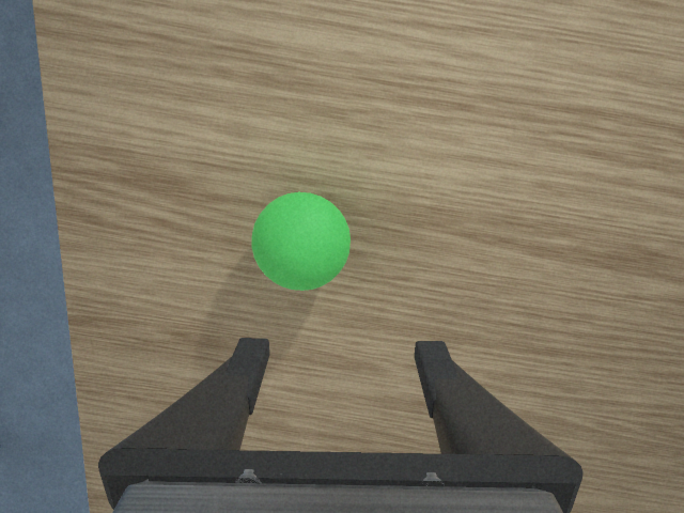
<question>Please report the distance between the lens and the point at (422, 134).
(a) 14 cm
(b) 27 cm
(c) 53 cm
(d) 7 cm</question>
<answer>b</answer>
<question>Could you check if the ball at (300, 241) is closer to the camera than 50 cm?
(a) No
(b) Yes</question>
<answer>b</answer>
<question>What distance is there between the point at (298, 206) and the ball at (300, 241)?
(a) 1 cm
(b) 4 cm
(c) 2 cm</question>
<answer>c</answer>
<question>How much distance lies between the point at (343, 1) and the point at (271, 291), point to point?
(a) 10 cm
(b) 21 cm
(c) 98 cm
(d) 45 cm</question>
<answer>b</answer>
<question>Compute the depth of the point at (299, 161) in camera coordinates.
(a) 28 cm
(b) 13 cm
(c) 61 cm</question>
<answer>a</answer>
